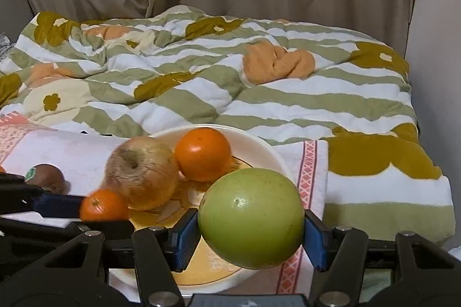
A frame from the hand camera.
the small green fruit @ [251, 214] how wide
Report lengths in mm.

46 mm.

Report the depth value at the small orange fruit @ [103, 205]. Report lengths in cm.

18.1 cm.

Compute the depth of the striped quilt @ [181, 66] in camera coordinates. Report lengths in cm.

88.4 cm.

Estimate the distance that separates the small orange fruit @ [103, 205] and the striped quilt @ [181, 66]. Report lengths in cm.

76.8 cm.

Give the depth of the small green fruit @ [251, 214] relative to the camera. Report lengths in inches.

4.5 in.

